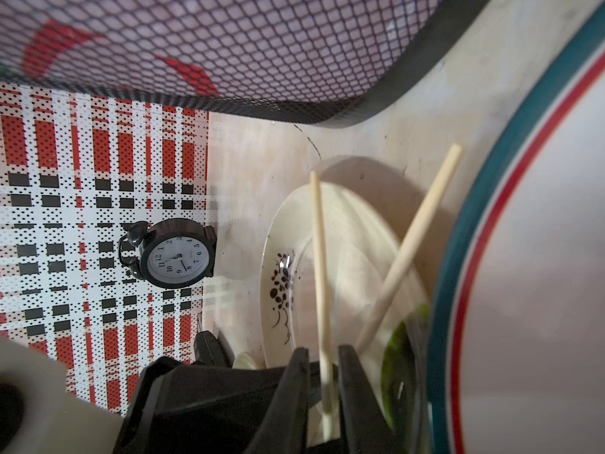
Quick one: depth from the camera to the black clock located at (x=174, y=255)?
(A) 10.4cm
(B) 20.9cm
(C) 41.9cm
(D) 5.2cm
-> (C) 41.9cm
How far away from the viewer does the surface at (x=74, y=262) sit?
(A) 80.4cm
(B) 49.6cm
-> (B) 49.6cm
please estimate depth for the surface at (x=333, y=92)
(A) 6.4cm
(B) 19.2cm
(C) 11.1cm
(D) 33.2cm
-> (C) 11.1cm
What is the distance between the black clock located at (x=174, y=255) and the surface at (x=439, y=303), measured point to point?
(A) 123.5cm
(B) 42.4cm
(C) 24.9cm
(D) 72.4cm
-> (B) 42.4cm
